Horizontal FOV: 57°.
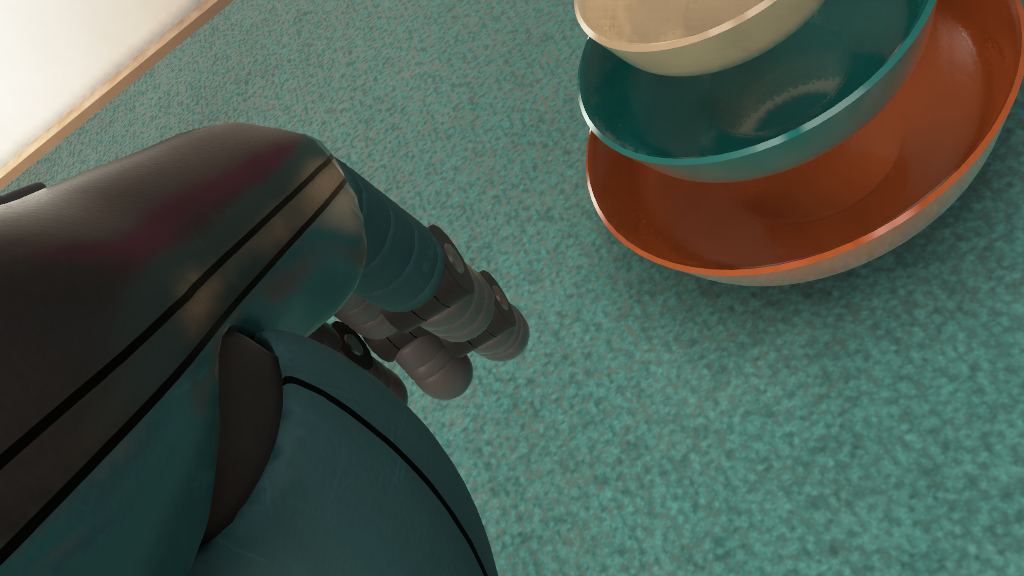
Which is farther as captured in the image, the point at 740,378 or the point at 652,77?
the point at 652,77

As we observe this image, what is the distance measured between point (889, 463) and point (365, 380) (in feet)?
0.98

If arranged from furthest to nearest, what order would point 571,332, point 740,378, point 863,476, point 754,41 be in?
point 571,332 > point 740,378 > point 863,476 > point 754,41

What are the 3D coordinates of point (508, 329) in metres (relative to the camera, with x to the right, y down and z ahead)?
(-0.001, 0.009, 0.203)

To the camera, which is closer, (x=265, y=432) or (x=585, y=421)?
(x=265, y=432)

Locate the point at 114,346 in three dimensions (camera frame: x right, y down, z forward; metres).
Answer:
(-0.031, 0.005, 0.072)

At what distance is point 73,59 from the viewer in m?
2.84

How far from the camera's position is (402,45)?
2.327 ft

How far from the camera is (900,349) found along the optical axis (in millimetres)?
367

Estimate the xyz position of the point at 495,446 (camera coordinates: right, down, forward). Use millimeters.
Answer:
(-8, 76, 451)

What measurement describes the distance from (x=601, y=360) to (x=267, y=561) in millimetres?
364

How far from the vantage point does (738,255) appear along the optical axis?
0.41m

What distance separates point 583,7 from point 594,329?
0.16m

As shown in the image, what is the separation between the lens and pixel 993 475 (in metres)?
0.32

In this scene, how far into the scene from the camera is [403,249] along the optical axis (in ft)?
0.53

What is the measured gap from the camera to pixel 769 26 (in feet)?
1.05

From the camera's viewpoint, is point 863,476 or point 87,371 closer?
point 87,371

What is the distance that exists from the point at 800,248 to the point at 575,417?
12.6 centimetres

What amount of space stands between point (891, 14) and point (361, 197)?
301mm

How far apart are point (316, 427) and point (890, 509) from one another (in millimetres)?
300

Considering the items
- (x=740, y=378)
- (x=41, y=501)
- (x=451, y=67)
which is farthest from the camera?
(x=451, y=67)

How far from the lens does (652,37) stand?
376 mm

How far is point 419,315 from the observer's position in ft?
0.59
